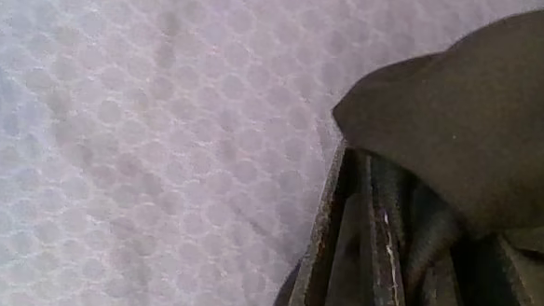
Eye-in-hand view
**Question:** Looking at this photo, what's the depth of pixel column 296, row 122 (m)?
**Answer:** 0.175 m

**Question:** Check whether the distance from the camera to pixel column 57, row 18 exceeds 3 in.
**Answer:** yes

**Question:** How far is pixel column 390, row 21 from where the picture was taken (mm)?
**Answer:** 173 mm

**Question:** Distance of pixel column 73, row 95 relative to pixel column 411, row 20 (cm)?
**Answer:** 9.8 cm

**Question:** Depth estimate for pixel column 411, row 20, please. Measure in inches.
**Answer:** 6.8 in

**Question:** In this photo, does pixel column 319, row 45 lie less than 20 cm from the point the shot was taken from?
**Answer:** yes

